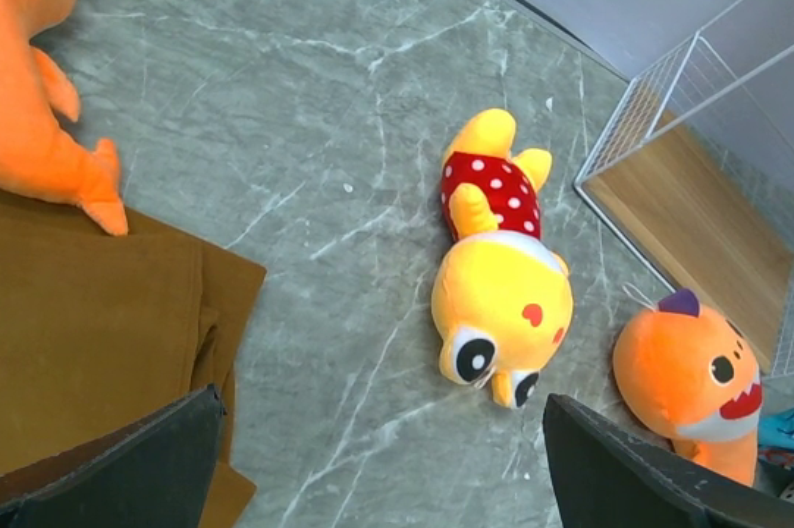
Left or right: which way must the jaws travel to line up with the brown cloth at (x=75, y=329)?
Left.
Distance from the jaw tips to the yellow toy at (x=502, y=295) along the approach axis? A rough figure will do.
170 millimetres.
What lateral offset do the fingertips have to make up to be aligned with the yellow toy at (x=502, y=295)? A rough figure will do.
Right by 65 millimetres.
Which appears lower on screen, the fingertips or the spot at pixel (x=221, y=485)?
The spot at pixel (x=221, y=485).
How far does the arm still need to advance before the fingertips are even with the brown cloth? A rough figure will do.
82 millimetres.
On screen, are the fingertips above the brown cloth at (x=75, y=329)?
No.
